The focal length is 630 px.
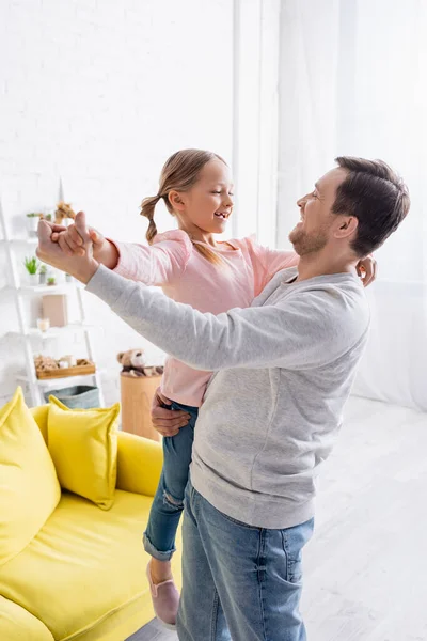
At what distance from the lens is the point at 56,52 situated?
3.67m

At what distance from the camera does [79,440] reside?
2123mm

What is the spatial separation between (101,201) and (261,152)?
157 cm

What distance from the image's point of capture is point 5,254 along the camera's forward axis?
3.52 meters

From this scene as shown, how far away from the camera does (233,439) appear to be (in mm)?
1132

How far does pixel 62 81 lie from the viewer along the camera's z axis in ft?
12.2

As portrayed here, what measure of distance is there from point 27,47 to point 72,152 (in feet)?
2.01

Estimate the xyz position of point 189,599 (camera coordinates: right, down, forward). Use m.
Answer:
(-0.05, 0.58, 1.31)

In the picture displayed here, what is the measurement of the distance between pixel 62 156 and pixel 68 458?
7.25 ft

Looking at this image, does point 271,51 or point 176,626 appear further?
point 271,51

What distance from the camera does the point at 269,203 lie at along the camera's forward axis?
5.12m

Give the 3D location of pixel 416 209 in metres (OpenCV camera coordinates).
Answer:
(1.42, -0.77, 4.38)

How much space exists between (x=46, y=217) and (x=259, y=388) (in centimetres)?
276

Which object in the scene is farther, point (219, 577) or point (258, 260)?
point (258, 260)

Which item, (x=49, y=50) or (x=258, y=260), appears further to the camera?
(x=49, y=50)

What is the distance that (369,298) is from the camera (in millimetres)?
4781

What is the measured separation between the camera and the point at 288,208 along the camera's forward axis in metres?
5.13

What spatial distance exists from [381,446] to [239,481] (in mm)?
2806

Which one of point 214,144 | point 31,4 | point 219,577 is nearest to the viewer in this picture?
point 219,577

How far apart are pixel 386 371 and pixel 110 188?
2.38 meters

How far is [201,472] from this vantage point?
1.21 metres

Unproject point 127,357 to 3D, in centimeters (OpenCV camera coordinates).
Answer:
(-48, 21, 350)

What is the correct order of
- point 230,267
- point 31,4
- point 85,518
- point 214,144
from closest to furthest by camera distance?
point 230,267 → point 85,518 → point 31,4 → point 214,144
